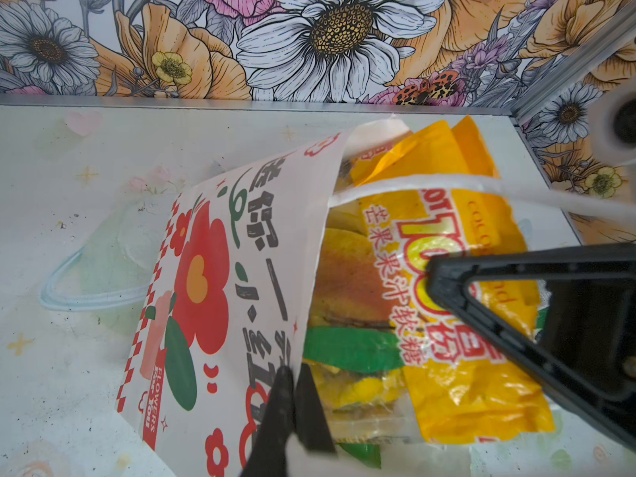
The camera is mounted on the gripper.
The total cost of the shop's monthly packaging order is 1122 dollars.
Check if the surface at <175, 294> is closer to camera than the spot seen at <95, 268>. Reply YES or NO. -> YES
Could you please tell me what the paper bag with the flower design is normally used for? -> It is normally used for holding and carrying items such as treats or small gifts.
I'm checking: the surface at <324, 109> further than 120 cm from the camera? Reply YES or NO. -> NO
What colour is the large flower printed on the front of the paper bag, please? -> Red
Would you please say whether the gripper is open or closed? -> It is open.
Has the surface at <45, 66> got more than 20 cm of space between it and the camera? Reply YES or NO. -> YES
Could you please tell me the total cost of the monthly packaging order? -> 1122 dollars
